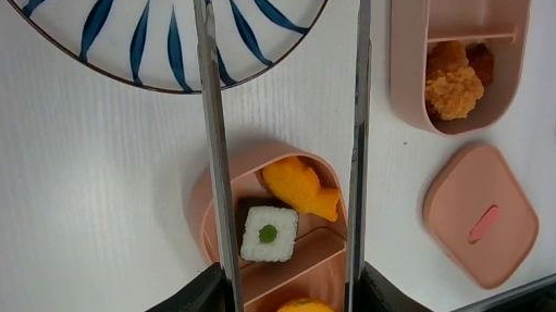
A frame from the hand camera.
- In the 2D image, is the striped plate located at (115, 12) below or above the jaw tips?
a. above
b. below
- a
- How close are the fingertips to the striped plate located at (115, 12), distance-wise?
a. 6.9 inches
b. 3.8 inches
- a
